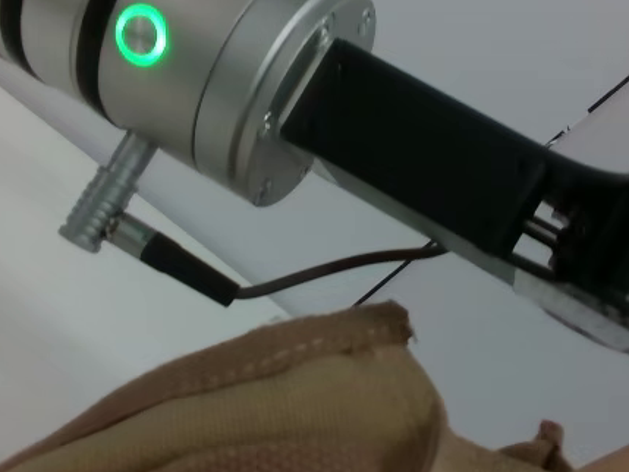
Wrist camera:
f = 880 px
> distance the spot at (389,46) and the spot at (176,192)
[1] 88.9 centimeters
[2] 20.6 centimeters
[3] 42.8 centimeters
2
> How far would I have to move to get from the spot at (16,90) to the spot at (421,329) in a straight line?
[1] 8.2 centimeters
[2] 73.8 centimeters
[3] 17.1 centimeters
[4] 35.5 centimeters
4
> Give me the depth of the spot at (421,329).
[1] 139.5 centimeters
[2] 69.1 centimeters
2
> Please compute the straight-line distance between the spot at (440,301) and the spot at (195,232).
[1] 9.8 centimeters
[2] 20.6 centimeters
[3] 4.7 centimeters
2
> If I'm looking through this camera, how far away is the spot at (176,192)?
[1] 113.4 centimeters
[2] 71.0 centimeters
2
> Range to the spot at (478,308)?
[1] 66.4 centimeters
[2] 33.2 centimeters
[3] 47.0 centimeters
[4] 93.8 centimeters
1
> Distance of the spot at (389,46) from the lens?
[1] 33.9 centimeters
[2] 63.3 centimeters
2
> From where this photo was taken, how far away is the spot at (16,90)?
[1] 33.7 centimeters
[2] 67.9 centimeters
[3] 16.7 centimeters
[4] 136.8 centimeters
2
